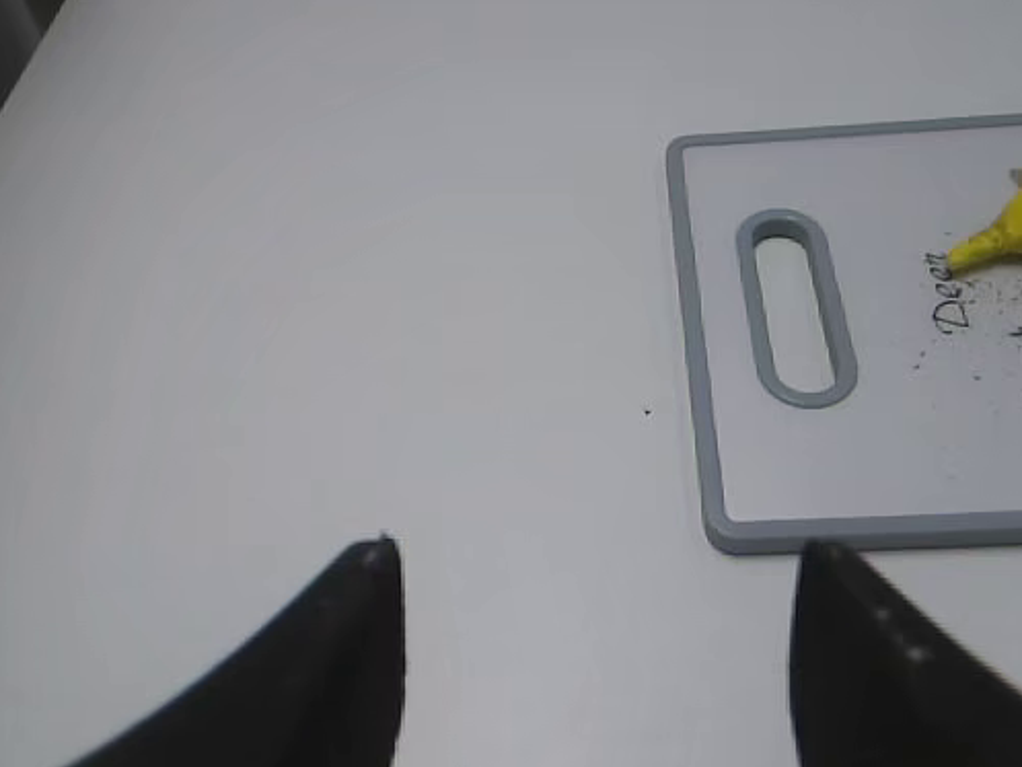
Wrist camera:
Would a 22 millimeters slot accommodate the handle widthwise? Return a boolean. False
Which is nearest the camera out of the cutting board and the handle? The cutting board.
